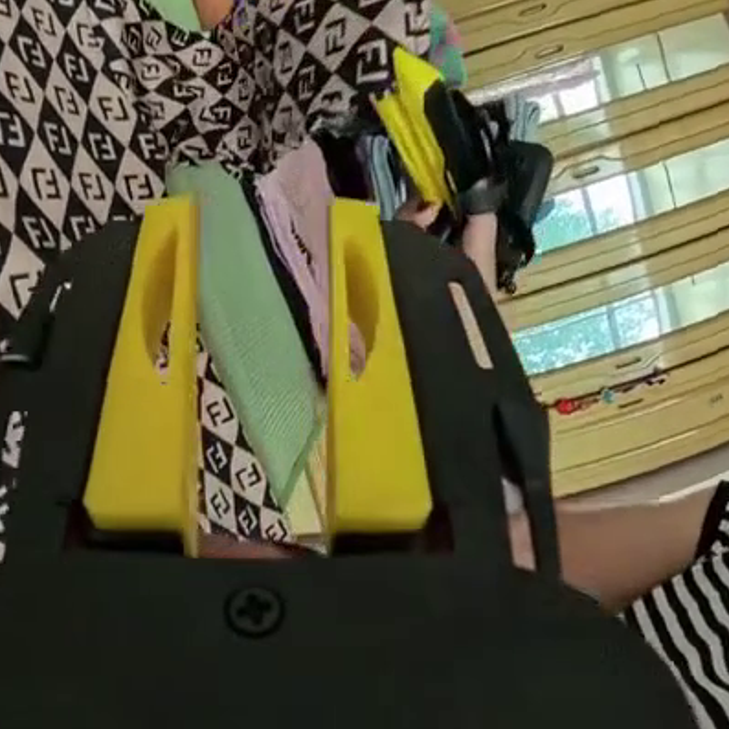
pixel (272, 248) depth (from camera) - 0.690 meters
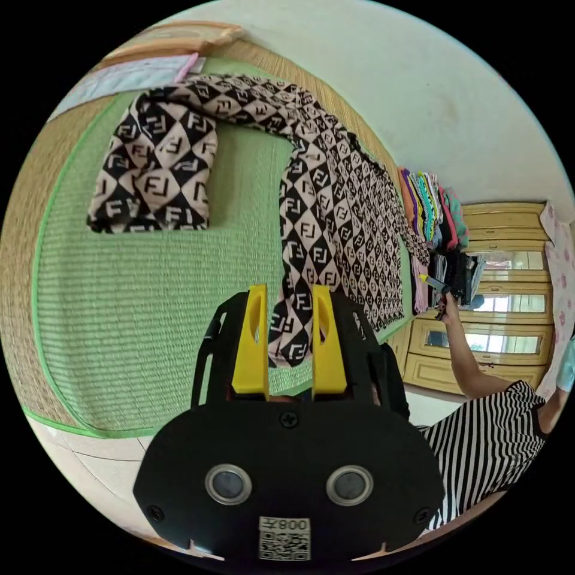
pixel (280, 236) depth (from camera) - 0.233 meters
